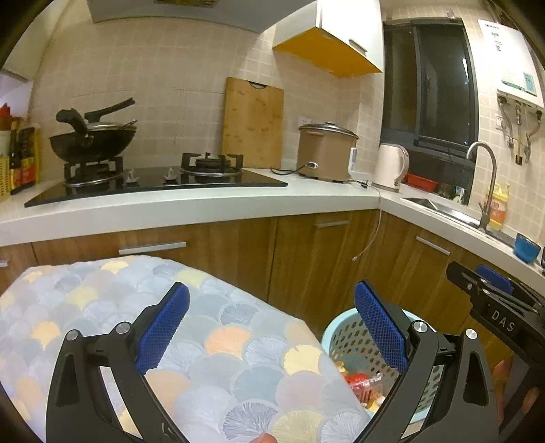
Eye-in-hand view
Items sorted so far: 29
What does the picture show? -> A kitchen with a gas stove, white countertop and wooden cabinets, seen past a covered table and black gripper parts with blue pads.
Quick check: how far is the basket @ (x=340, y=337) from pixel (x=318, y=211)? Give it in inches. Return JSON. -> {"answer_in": 13.0}
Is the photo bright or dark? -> bright
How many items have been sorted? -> 29 items
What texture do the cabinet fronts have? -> brown wood grain
